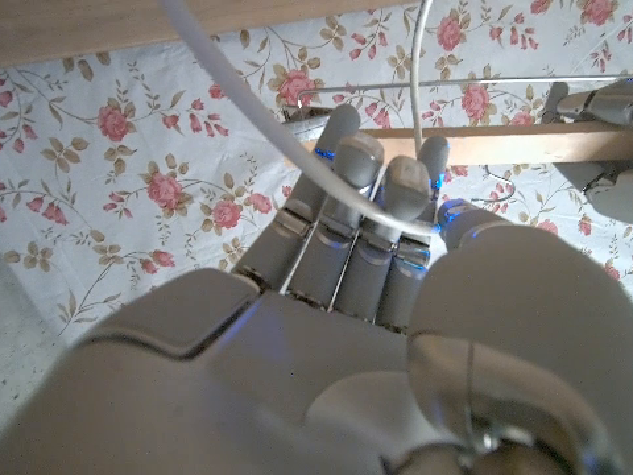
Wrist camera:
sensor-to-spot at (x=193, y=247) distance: 59.9 cm
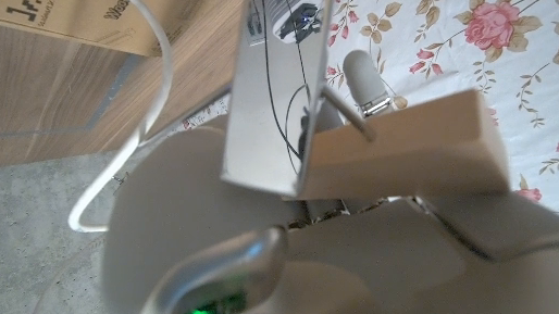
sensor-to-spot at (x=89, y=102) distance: 47.8 cm
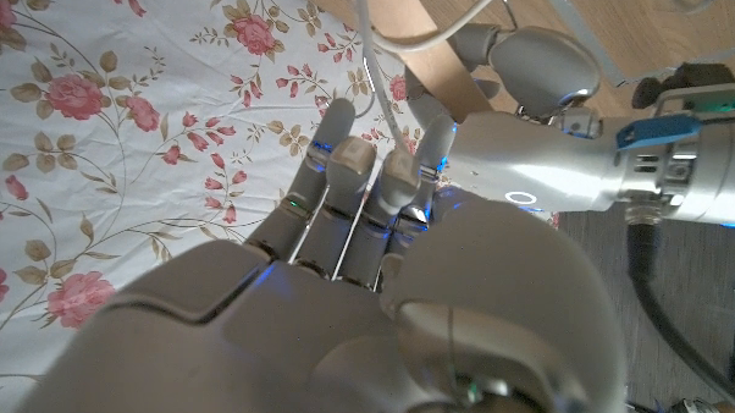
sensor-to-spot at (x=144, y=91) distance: 37.0 cm
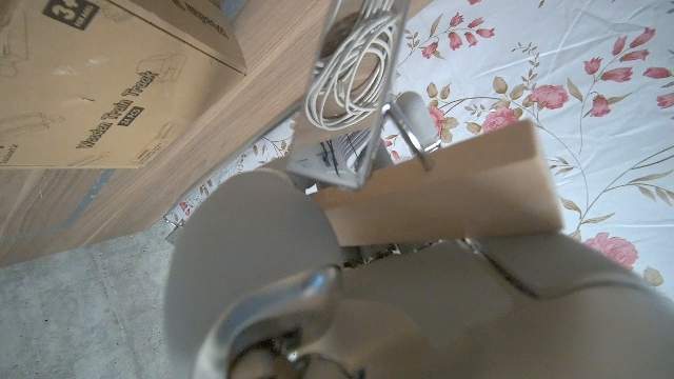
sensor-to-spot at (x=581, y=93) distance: 33.0 cm
